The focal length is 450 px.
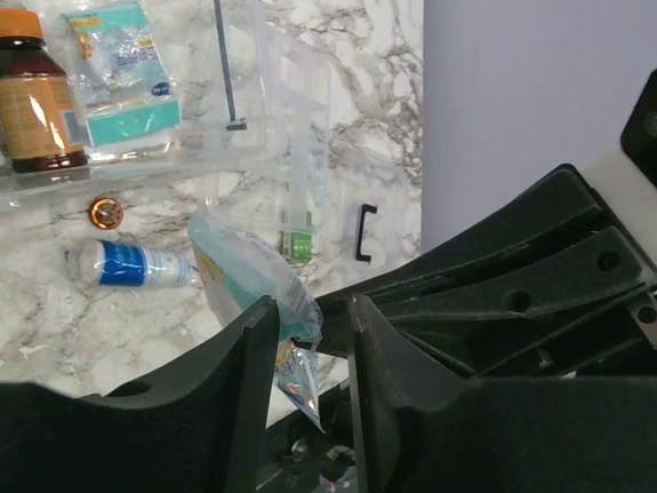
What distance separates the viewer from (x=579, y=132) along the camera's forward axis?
66.3cm

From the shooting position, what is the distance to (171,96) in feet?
1.21

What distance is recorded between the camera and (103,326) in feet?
1.22

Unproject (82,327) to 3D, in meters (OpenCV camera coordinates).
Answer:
(-0.197, 0.065, 0.358)

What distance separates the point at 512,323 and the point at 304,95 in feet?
1.39

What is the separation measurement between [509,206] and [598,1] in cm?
63.8

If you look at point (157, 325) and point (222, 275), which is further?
point (157, 325)

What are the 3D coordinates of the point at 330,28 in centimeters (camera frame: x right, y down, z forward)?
(0.3, -27.5, 56.1)

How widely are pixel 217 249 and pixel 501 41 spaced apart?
71.9 cm

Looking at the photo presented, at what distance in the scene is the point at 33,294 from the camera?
329mm

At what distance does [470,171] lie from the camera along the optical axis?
77.4 cm

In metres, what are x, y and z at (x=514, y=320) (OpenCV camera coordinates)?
(0.075, 0.030, 0.180)

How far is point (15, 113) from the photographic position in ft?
0.92

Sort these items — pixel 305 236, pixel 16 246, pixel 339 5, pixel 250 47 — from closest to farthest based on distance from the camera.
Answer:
1. pixel 16 246
2. pixel 250 47
3. pixel 305 236
4. pixel 339 5

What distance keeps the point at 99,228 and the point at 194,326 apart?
13.6 cm

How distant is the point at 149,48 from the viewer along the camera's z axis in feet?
1.14

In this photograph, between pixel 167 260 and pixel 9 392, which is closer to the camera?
pixel 9 392

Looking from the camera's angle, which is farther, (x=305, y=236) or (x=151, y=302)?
(x=305, y=236)

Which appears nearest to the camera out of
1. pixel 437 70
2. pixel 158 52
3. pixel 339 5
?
pixel 158 52

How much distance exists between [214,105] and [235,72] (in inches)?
1.78

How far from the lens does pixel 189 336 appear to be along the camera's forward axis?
438mm

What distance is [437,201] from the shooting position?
818mm

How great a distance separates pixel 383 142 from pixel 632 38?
368 millimetres
